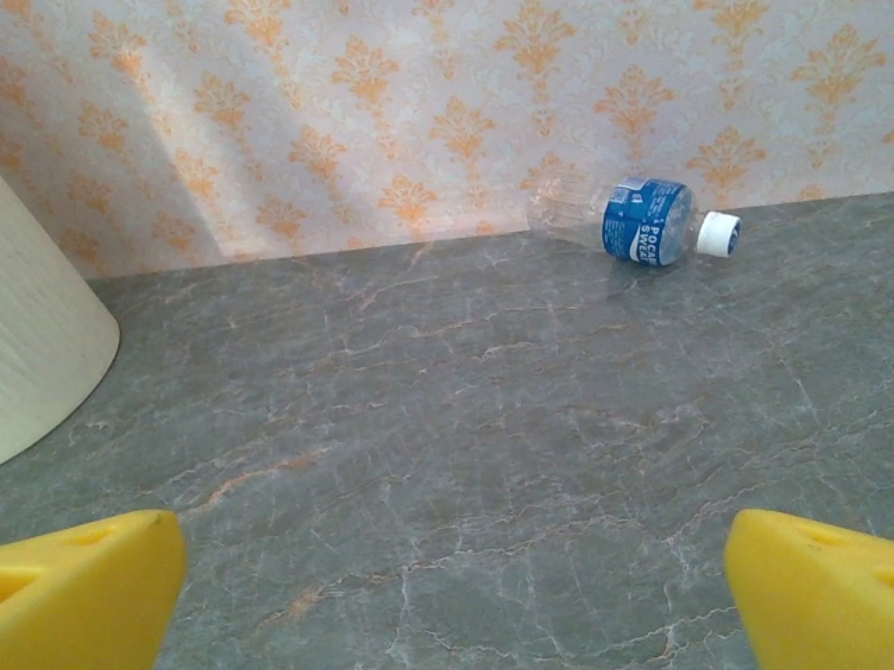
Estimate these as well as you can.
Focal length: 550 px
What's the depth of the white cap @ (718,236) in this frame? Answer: From where the picture was taken, the white cap @ (718,236) is about 0.382 m away.
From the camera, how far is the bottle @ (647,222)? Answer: The bottle @ (647,222) is at a depth of 0.395 m.
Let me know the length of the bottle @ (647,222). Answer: Measured along its longest side, the bottle @ (647,222) is about 0.165 m.
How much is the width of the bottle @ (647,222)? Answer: A gripper closing on the bottle @ (647,222) needs an opening of about 0.061 m.
